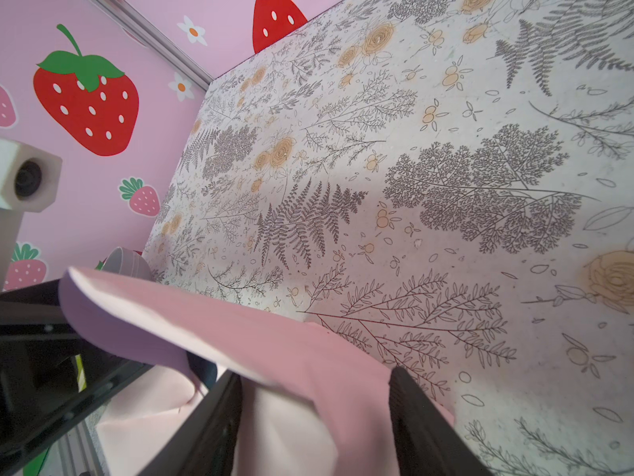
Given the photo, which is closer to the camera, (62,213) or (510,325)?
(510,325)

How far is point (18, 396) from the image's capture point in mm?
110

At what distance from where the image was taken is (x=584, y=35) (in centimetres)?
18.0

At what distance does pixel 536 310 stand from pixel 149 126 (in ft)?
2.484

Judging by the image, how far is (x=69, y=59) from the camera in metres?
0.514

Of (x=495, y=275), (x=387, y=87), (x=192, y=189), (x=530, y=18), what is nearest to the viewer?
(x=495, y=275)

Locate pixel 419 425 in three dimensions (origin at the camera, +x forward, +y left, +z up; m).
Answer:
(0.070, -0.027, -0.045)

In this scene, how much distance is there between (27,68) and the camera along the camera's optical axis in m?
0.474

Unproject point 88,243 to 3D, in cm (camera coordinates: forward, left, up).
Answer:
(55.8, 47.9, -1.0)

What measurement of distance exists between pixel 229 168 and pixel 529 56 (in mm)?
396

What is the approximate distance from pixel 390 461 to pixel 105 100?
2.459 feet

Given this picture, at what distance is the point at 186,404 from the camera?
116mm

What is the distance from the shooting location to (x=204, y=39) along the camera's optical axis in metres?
0.581

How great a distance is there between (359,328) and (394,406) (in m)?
0.127

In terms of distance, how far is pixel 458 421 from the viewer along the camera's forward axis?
0.160 m

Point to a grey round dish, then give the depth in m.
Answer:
(125, 260), 0.440 m

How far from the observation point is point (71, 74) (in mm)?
518

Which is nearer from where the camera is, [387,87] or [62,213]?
[387,87]
